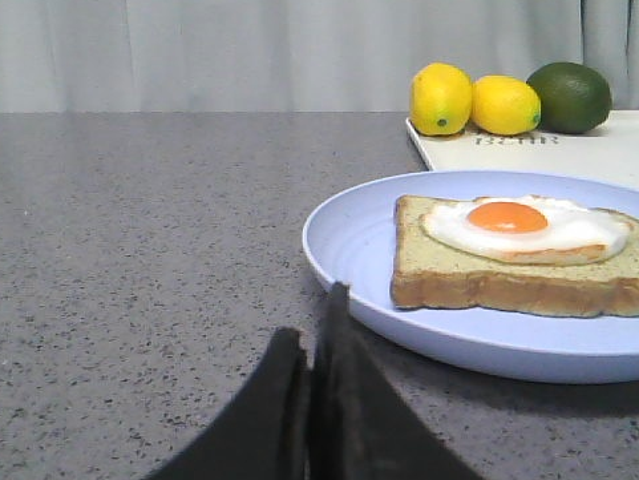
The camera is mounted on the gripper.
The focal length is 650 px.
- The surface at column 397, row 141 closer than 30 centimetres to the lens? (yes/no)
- no
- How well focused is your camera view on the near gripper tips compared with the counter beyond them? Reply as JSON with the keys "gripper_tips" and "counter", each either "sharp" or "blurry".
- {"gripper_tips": "blurry", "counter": "sharp"}
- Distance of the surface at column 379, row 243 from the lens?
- 38.4 centimetres
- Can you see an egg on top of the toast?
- Yes, there is a fried egg on top of the toast.
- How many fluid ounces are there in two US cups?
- 16 fluid ounces
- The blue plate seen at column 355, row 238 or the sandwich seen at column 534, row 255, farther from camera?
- the blue plate
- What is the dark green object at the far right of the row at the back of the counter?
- An avocado
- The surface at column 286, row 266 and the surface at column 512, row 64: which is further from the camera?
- the surface at column 512, row 64
